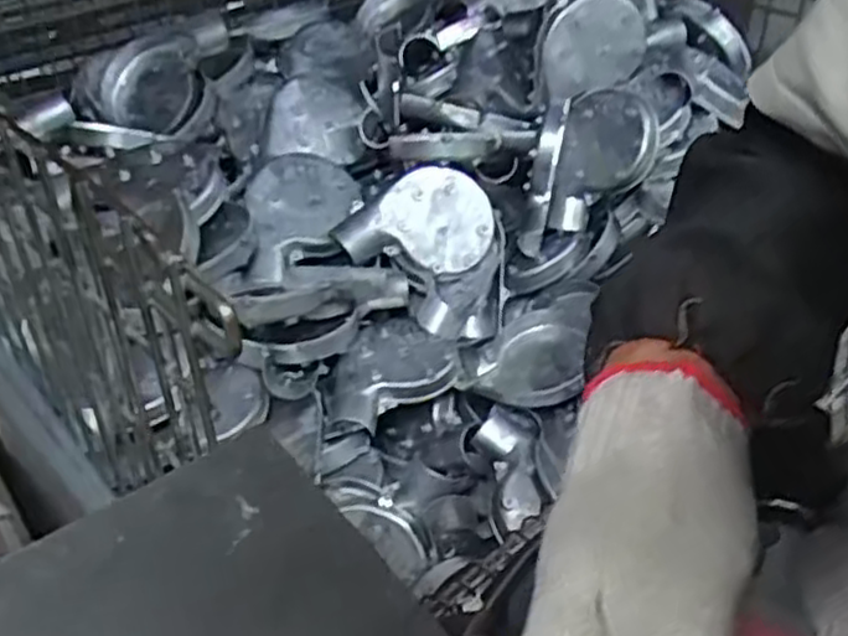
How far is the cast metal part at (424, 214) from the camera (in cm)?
110.6
